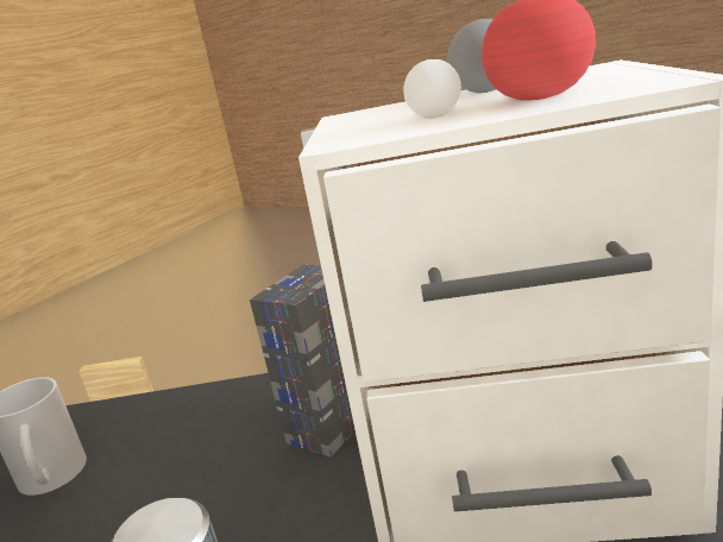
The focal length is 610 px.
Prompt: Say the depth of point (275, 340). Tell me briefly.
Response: Estimated at 62.2 cm.

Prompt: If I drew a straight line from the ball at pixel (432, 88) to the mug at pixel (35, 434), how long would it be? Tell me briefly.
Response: That's roughly 55.4 cm.

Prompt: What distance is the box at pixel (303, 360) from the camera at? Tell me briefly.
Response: The box at pixel (303, 360) sits about 61.0 cm away.

